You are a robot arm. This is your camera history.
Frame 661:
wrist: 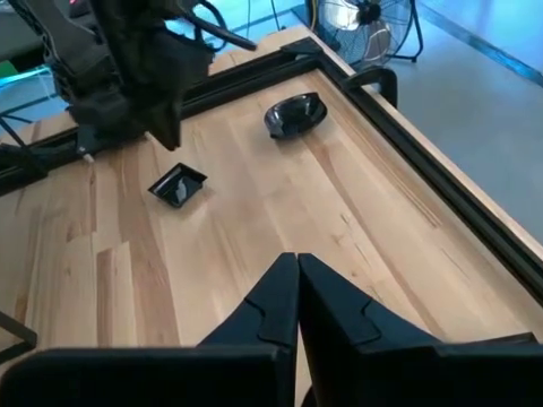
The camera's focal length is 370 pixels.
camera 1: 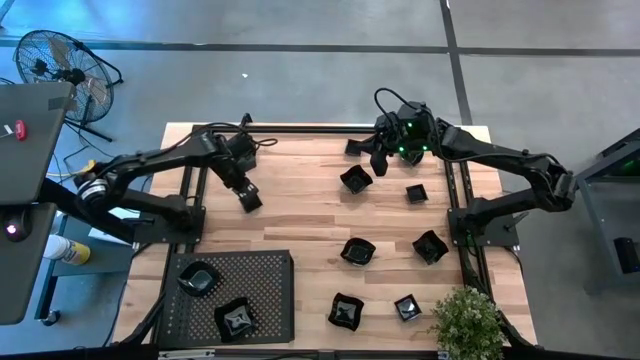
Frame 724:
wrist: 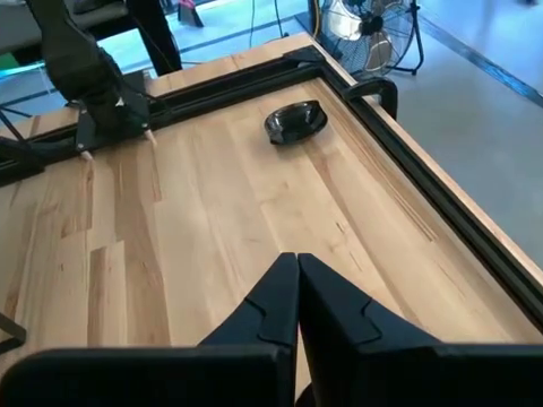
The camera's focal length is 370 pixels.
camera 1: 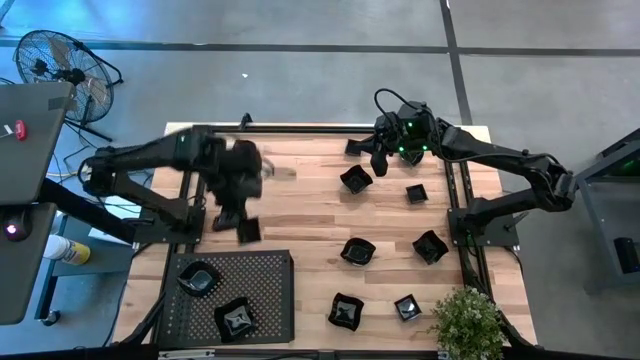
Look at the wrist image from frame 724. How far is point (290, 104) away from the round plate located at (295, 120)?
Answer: 6.7 centimetres.
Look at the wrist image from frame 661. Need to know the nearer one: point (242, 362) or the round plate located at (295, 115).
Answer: Point (242, 362).
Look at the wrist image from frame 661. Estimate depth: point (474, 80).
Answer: 192.6 centimetres.
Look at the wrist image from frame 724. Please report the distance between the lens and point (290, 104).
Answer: 59.0 centimetres.
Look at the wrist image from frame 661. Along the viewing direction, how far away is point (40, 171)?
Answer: 59.1 centimetres.
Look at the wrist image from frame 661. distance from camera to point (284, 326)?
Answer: 6.3 centimetres.
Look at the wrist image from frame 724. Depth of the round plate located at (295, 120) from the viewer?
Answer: 53.5 centimetres.
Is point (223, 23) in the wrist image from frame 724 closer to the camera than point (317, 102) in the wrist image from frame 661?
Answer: No.
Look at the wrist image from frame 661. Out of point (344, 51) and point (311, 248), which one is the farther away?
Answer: Point (344, 51).
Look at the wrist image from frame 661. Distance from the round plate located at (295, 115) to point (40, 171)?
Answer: 42.6 centimetres.
